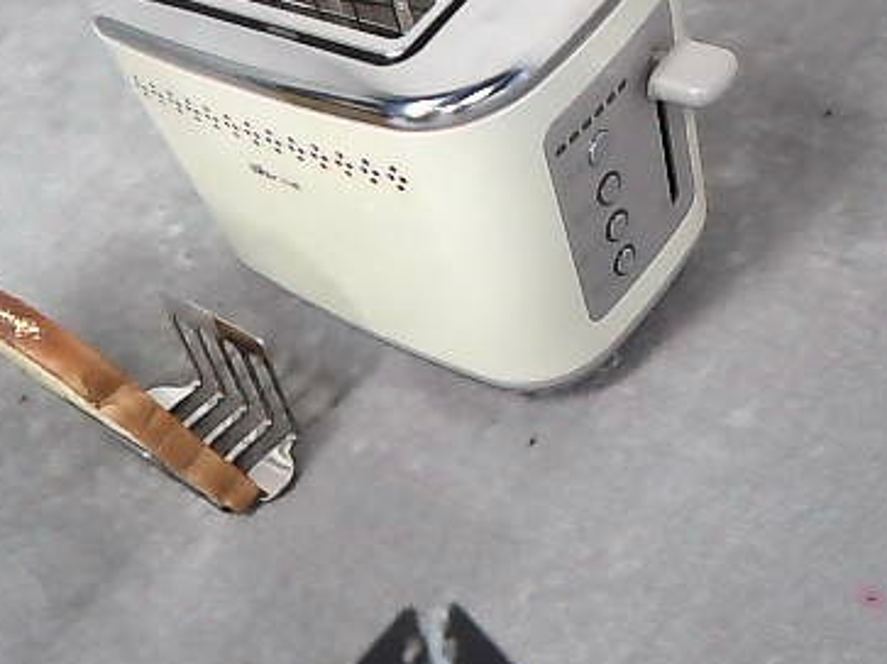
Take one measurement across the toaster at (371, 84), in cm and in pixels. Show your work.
True size ≈ 26.6 cm
Endpoints: (93, 24), (700, 155)
Apparent size = √((700 − 93)² + (155 − 24)²) = 621 px
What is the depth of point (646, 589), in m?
0.442
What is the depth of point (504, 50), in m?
0.373
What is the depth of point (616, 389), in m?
0.502
